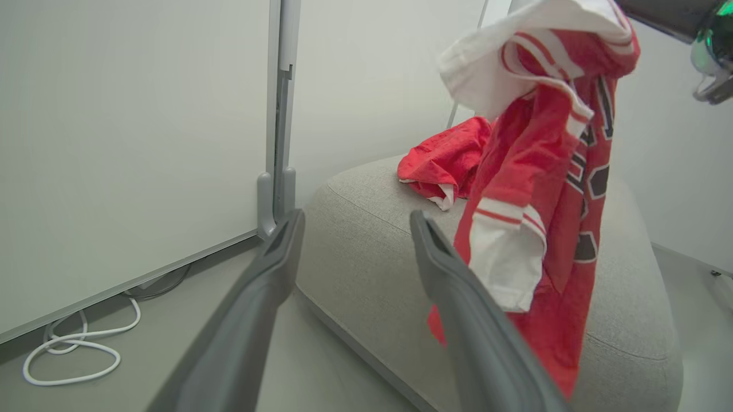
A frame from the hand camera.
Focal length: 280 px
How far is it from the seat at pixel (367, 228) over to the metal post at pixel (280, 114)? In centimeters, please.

41.3 centimeters

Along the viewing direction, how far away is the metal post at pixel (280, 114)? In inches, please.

26.7 inches

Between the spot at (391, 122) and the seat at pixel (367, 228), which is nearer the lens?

the seat at pixel (367, 228)

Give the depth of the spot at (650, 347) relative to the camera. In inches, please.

10.6 inches

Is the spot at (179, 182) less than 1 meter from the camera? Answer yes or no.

yes

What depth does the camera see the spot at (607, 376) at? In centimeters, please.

26.2 centimeters

